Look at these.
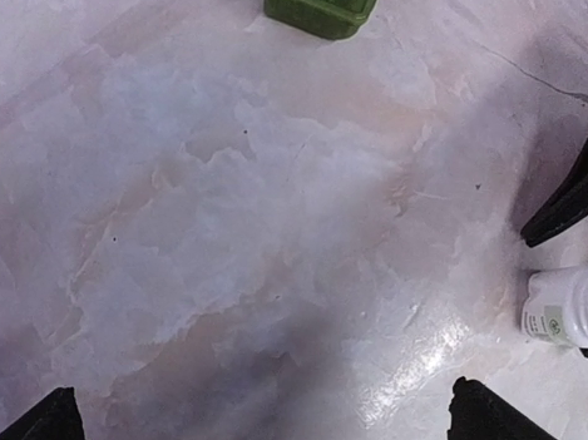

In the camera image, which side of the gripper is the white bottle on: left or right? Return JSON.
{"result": "right"}
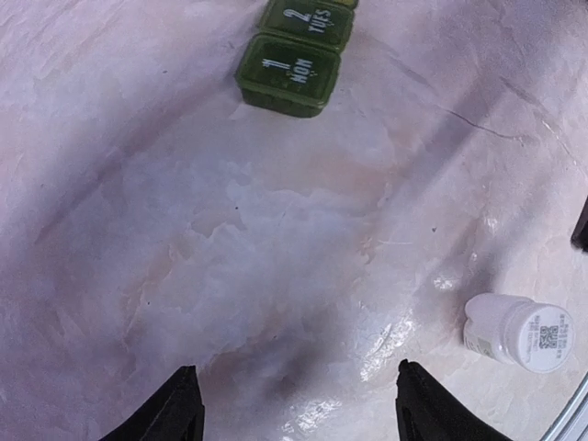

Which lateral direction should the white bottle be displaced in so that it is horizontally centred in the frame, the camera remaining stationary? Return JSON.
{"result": "left"}
